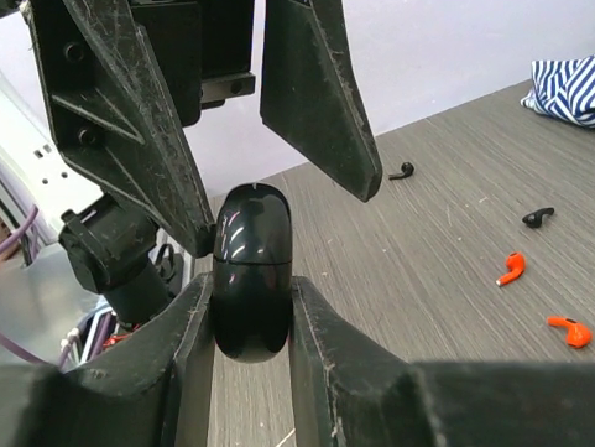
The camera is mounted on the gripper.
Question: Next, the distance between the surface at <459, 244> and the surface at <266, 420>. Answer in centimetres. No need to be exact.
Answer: 24 cm.

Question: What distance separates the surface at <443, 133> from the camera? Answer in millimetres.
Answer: 674 mm.

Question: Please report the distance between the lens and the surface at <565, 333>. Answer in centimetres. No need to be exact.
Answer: 36 cm.

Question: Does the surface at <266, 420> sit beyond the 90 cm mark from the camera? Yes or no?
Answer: No.

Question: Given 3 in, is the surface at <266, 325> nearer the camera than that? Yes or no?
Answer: No.

